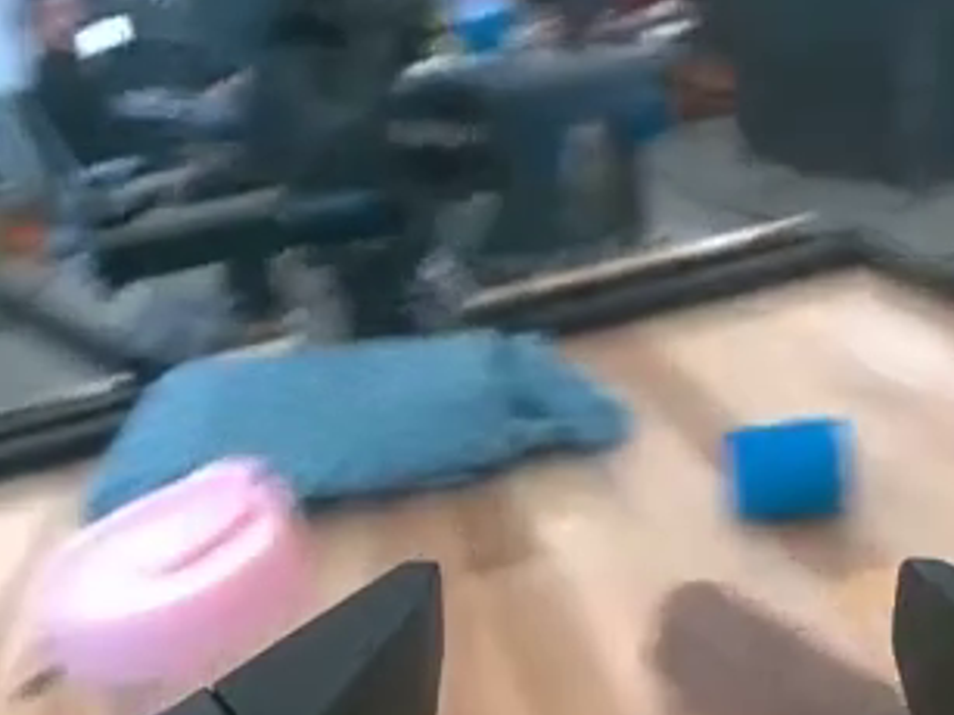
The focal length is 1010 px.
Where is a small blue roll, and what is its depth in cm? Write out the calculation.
Location: (790, 461)
Opposite edges: (728, 470), (849, 470)
Span in pixels = 849 - 728 = 121 px
Real span ≈ 5.3 cm
Distance from the camera = focal length * real span / span in pixels = 1010 * 5.3 / 121 = 44.2 cm
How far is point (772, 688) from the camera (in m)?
0.319
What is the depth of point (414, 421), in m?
0.535
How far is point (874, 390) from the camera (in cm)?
57.6
